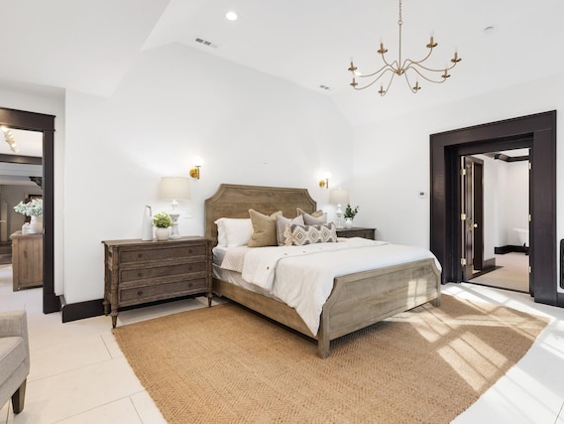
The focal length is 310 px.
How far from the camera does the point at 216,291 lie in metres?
4.16

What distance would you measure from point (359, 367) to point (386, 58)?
4.09 meters

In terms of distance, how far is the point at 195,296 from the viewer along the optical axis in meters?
4.29

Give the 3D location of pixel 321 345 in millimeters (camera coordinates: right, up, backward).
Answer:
(322, -1080, -2539)

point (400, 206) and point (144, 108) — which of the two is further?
point (400, 206)

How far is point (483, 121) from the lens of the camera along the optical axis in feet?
14.9

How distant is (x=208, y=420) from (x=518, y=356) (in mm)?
2453

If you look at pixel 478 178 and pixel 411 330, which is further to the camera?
pixel 478 178

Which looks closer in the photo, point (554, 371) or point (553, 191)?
point (554, 371)

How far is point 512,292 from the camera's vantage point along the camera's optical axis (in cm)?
452

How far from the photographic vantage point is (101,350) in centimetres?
274

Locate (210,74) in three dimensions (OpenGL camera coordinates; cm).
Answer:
(-102, 195, -447)

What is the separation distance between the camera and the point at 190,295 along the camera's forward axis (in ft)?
13.0

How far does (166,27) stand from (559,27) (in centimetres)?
435

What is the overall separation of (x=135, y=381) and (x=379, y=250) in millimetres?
2570

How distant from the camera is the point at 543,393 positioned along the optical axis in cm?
204

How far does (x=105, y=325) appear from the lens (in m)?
3.34

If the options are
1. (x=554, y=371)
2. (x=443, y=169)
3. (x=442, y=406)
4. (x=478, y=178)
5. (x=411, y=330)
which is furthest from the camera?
(x=478, y=178)

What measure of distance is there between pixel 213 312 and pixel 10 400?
194cm

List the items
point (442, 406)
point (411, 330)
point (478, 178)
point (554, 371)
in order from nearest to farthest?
1. point (442, 406)
2. point (554, 371)
3. point (411, 330)
4. point (478, 178)

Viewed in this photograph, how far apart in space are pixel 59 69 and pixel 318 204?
4124 mm

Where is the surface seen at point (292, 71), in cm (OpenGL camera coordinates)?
(17, 223, -499)

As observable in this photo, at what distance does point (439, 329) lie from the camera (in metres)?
3.11
